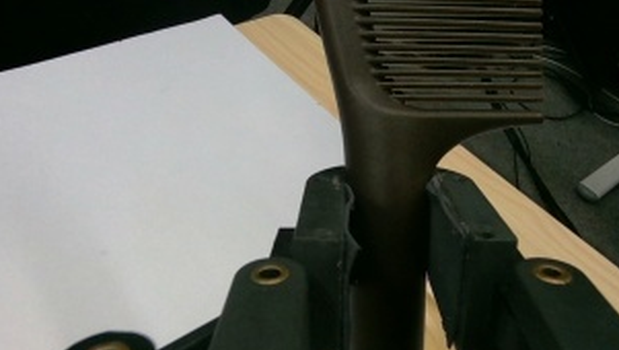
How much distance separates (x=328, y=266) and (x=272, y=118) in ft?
1.213

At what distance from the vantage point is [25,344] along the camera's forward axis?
0.284m

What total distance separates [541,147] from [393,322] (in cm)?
147.5

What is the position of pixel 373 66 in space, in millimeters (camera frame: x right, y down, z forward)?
(11, -19, 78)

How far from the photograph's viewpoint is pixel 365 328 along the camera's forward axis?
87 millimetres

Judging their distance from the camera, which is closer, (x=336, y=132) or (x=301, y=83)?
(x=336, y=132)

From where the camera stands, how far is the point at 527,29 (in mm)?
78

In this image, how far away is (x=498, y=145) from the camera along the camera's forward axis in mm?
1391

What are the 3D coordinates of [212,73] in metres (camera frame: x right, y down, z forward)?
(-0.099, -0.106, 0.475)

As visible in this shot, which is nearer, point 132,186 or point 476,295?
point 476,295

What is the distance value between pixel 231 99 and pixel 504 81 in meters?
0.389

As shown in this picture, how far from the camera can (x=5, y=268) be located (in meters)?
0.318

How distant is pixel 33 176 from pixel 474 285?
0.390 meters

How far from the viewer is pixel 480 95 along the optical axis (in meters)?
0.079

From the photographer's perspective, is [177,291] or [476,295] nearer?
[476,295]

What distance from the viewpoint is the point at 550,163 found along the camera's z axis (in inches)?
51.96

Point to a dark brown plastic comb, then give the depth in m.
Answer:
[426, 25], 0.077 m

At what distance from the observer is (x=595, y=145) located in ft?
4.530
